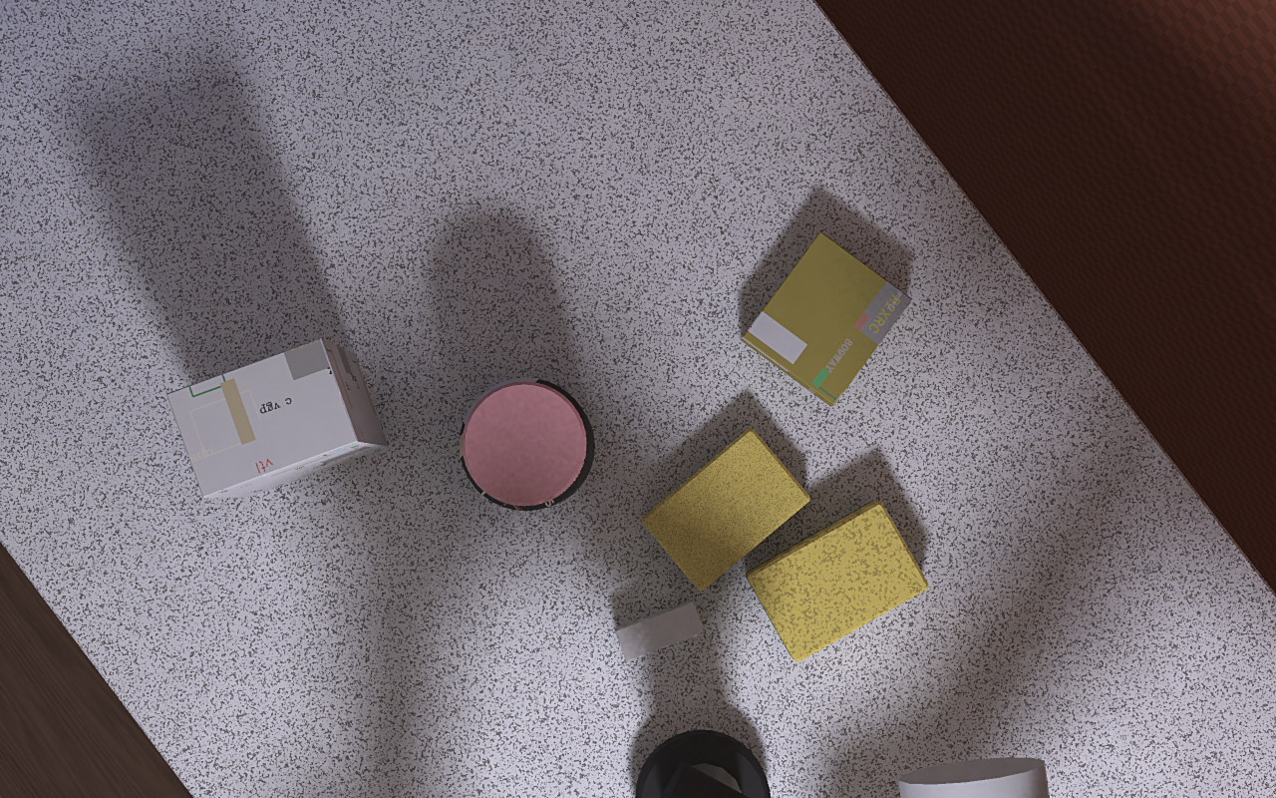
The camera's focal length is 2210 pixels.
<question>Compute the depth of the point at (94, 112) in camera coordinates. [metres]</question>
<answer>1.46m</answer>
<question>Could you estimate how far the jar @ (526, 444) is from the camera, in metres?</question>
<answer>1.34m</answer>
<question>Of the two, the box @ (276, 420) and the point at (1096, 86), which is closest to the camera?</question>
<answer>the box @ (276, 420)</answer>
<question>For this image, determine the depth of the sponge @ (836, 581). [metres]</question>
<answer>1.41m</answer>
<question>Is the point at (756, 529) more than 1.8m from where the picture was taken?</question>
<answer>no</answer>
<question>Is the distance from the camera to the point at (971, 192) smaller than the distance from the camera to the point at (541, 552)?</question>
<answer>no</answer>
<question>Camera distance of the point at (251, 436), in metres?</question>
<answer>1.29m</answer>
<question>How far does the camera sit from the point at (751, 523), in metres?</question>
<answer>1.42m</answer>
